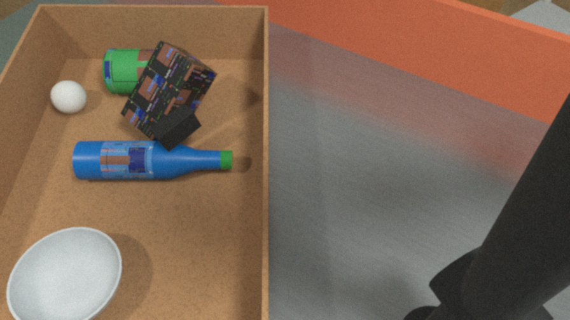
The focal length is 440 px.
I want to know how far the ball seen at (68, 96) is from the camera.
About 72.7 centimetres.

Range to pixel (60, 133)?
About 74.0 centimetres.

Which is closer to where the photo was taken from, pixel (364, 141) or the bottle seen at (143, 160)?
The bottle seen at (143, 160).

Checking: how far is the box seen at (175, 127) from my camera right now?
About 62.6 centimetres.

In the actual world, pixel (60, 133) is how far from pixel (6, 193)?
About 13.2 centimetres.

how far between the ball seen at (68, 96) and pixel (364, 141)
About 50.2 centimetres.

